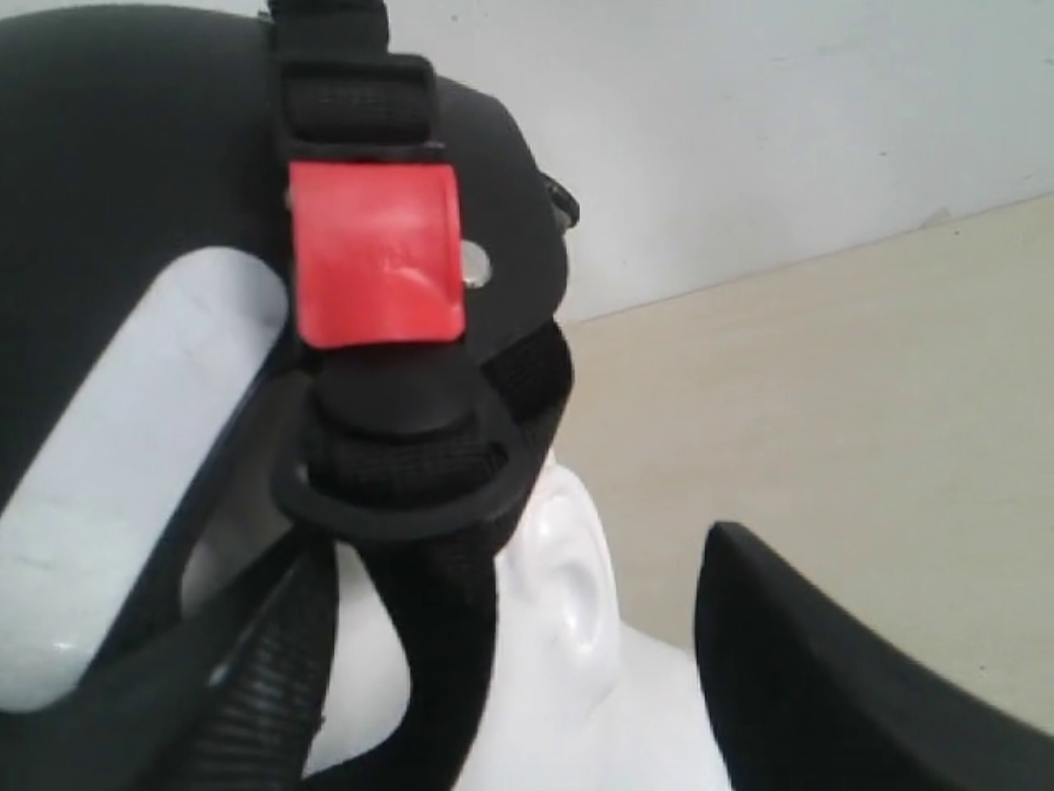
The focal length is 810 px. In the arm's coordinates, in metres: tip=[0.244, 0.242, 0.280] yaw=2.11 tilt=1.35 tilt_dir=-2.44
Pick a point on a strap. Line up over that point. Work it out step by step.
Strap: pixel (430, 608)
Spot straight below the gripper: (520, 575)
Error right in the image ≈ -0.005 m
Error up in the image ≈ -0.011 m
Image right, in the arm's axes = (cos(yaw), sin(yaw)) = (cos(2.11), sin(2.11)) = (-0.513, 0.858)
Image up, in the arm's axes = (-sin(yaw), cos(yaw)) = (-0.858, -0.513)
Move = error right · image right + error up · image up = -0.005 · (-0.513, 0.858) + (-0.011) · (-0.858, -0.513) = (0.012, 0.001) m
Goal = tip + move = (0.244, 0.242) + (0.012, 0.001) = (0.256, 0.243) m
Length of the move = √(0.012² + 0.001²) = 0.012 m
Lined up already (within 0.02 m)? 0.012 < 0.02, so yes
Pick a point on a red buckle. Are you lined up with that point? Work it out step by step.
Red buckle: pixel (371, 246)
Spot straight below the gripper: (520, 575)
Error right in the image ≈ 0.012 m (as if seen from straight overhead; perspective puts the point's pixel left of the landing spot)
Error up in the image ≈ 0.016 m
Image right, in the arm's axes = (cos(yaw), sin(yaw)) = (cos(2.11), sin(2.11)) = (-0.513, 0.858)
Image up, in the arm's axes = (-sin(yaw), cos(yaw)) = (-0.858, -0.513)
Move = error right · image right + error up · image up = 0.012 · (-0.513, 0.858) + 0.016 · (-0.858, -0.513) = (-0.020, 0.002) m
Goal = tip + move = (0.244, 0.242) + (-0.020, 0.002) = (0.224, 0.244) m
Length of the move = √((-0.020)² + 0.002²) = 0.02010 m
Lined up (within 0.02 m)? 0.02010 ≥ 0.02, so no
